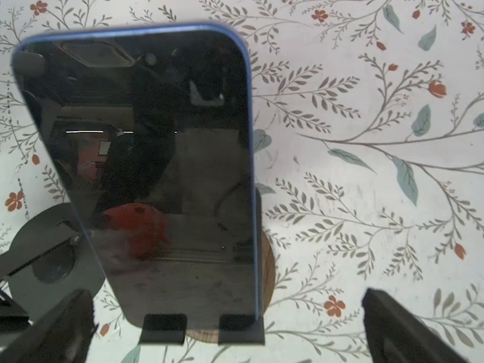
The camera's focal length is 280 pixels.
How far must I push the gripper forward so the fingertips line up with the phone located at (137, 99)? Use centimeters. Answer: 2.1
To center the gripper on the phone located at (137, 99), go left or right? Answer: left
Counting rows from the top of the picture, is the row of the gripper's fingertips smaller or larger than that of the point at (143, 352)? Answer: smaller
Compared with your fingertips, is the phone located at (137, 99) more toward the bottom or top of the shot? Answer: top
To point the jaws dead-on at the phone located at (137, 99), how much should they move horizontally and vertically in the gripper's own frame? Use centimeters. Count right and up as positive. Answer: (-2.9, 6.1)
